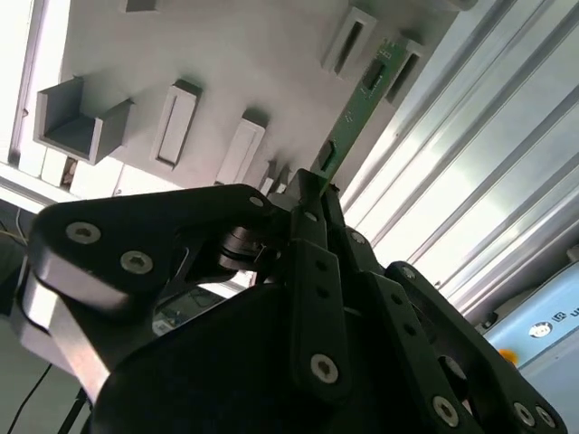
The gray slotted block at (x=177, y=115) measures 0.02 m across.
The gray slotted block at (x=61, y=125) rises 0.04 m from the work surface.
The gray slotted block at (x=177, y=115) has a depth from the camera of 0.23 m.
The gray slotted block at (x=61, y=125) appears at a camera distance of 0.23 m.
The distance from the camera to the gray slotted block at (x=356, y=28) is 0.19 m.
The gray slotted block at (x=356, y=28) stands 0.03 m high.
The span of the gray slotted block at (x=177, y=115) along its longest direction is 0.06 m.
